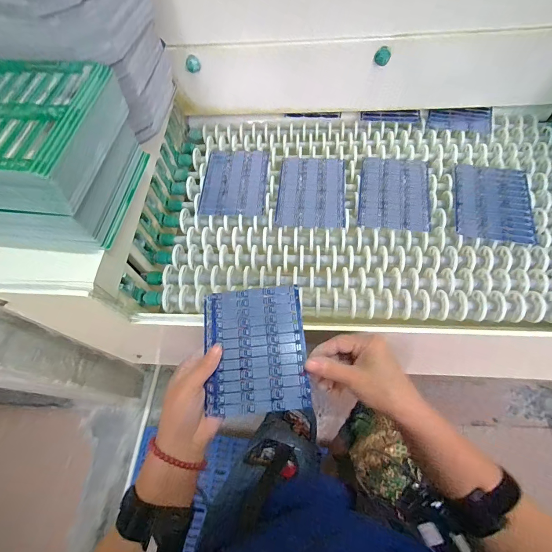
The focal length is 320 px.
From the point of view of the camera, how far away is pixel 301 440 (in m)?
0.655

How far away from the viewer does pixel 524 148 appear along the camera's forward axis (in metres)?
0.548

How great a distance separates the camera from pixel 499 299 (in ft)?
1.408

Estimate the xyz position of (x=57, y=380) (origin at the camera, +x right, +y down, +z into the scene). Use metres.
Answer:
(-0.593, 0.284, 0.862)

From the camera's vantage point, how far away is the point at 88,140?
31.5cm

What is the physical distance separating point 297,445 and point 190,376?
380mm

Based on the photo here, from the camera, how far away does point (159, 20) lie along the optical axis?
44.9 cm

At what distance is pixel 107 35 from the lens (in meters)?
0.346

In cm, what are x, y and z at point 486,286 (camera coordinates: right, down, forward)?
(29.1, 1.5, 43.8)

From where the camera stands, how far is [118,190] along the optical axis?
15.57 inches

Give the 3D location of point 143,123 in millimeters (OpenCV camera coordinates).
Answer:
(-181, -209, 433)

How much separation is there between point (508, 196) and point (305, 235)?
1.053 feet

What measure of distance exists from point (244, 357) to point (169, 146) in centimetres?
40.7

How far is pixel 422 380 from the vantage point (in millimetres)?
1301

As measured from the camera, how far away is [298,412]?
74.1cm

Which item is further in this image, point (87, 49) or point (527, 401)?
point (527, 401)

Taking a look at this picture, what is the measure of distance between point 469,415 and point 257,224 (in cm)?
118.9

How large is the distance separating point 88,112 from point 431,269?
0.459m

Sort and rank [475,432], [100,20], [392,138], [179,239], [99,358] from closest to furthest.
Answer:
[100,20], [179,239], [392,138], [99,358], [475,432]

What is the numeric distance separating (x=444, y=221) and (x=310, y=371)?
0.324 m

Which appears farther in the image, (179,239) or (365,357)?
(179,239)

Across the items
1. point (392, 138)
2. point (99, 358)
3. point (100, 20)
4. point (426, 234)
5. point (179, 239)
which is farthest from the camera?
point (99, 358)

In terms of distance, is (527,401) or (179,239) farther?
(527,401)
